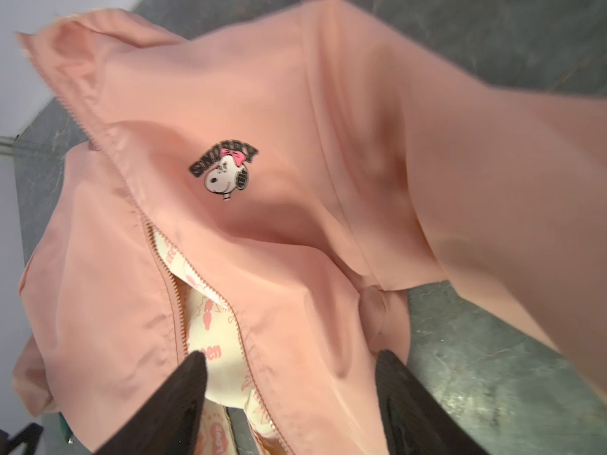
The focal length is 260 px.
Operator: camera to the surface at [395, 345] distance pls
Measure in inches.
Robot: 6.8 inches
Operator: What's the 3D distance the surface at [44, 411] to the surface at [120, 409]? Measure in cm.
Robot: 15.0 centimeters
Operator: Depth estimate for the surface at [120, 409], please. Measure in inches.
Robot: 10.0 inches
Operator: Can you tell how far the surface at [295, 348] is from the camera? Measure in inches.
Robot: 7.1 inches
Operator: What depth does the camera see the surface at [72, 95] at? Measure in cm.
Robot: 19.4 centimeters
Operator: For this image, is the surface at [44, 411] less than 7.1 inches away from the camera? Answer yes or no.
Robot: no
